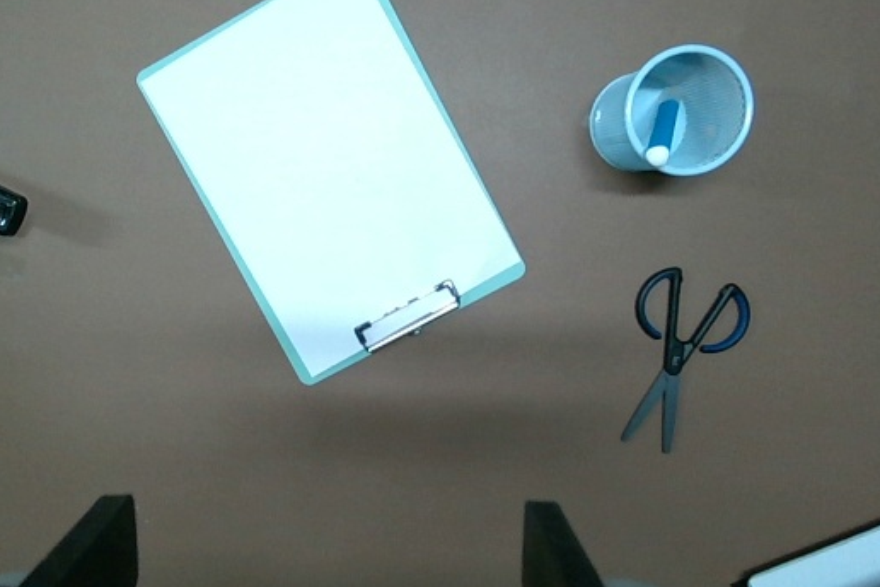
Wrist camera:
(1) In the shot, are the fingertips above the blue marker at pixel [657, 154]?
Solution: no
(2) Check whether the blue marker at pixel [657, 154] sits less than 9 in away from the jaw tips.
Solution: no
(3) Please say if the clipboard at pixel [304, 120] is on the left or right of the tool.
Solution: left
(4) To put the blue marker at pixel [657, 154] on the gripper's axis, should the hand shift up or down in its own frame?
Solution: up
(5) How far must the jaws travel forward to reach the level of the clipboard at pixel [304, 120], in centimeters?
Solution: about 42.1 cm
